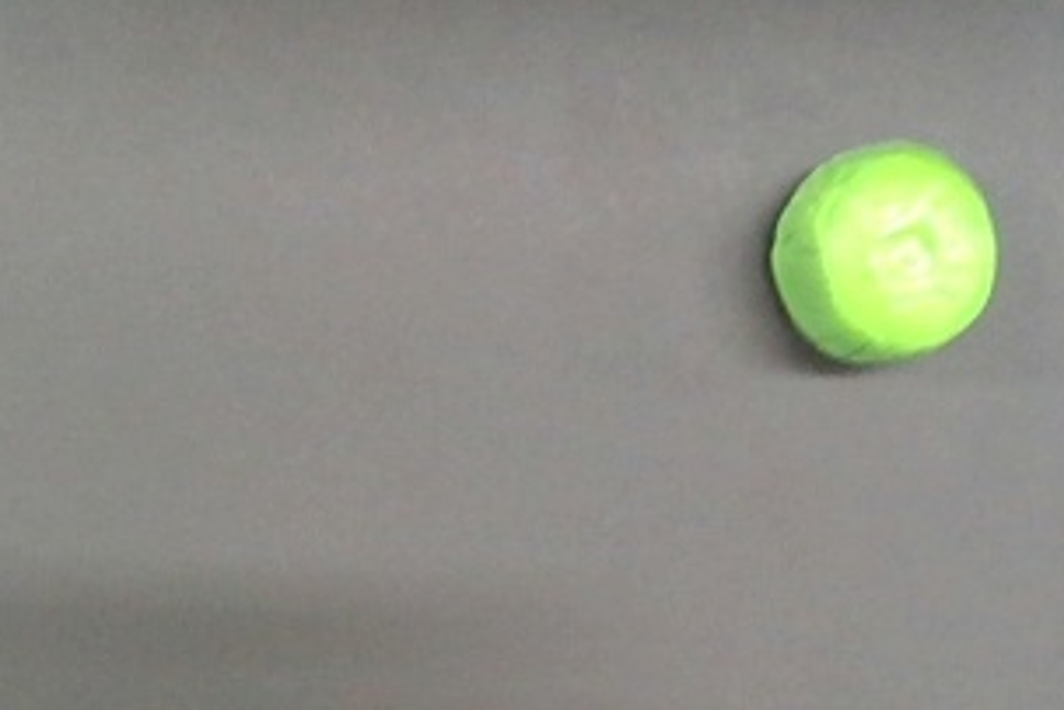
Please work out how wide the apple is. ~75 mm
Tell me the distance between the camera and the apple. ~430 mm
